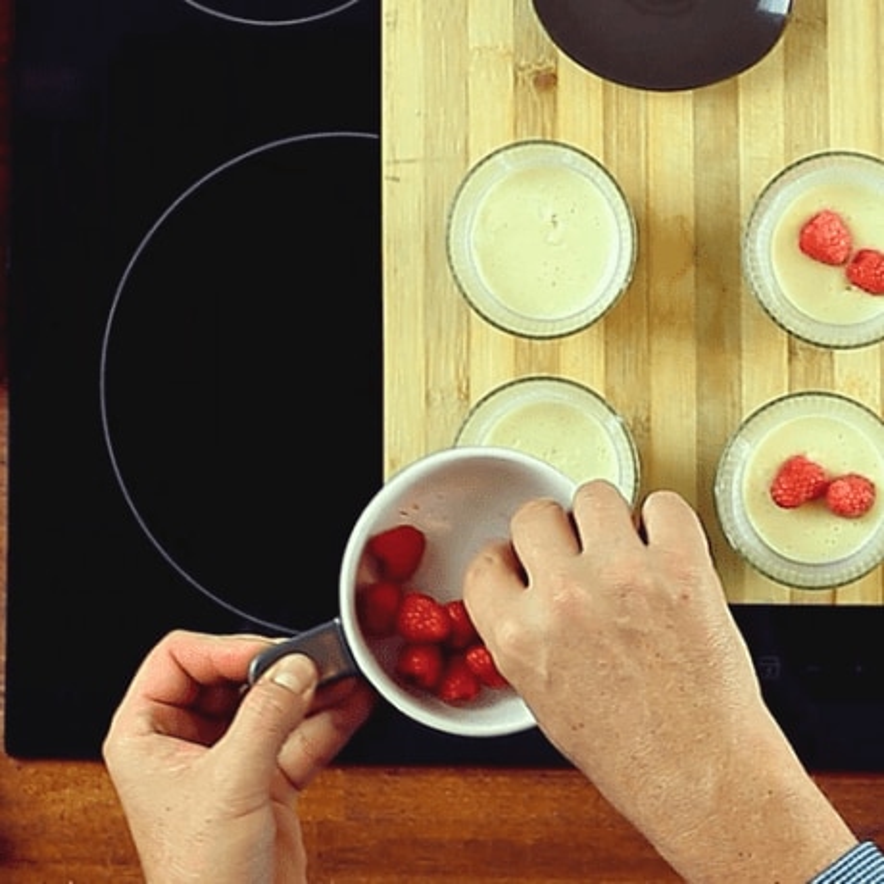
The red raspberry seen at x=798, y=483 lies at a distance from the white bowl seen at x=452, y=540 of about fourteen centimetres.
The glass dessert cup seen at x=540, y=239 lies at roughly one hundred five centimetres from the camera.
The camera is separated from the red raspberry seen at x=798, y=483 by one hundred three centimetres.
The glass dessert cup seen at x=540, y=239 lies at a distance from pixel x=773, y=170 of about ten centimetres.
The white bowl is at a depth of one hundred one centimetres.
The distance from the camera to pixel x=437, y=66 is one hundred six centimetres.
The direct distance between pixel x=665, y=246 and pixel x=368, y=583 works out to nineteen centimetres.
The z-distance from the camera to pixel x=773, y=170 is one hundred five centimetres.
